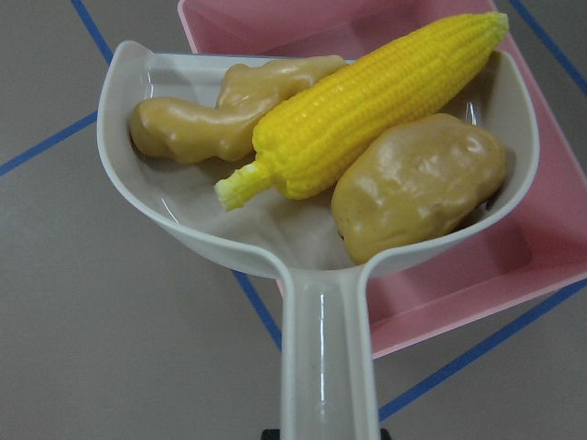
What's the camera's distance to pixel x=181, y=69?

9.5 inches

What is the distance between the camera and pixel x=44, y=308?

16.4 inches

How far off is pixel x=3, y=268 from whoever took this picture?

16.7 inches

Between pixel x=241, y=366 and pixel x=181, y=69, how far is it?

10.7 inches

